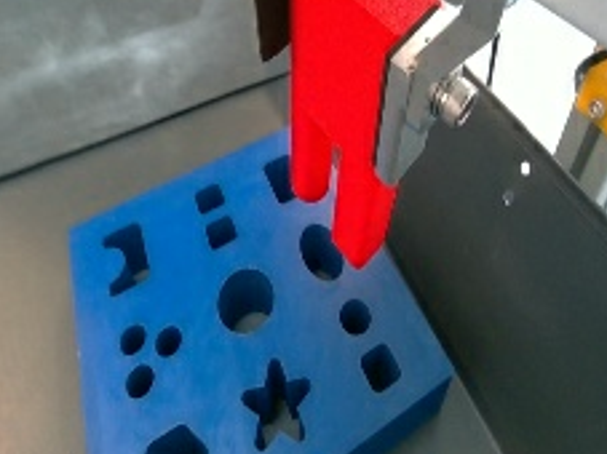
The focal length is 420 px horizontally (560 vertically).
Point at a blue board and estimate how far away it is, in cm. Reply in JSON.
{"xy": [223, 324], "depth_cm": 30.5}
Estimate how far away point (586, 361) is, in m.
0.242
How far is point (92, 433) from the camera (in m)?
0.265
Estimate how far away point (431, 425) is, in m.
0.311
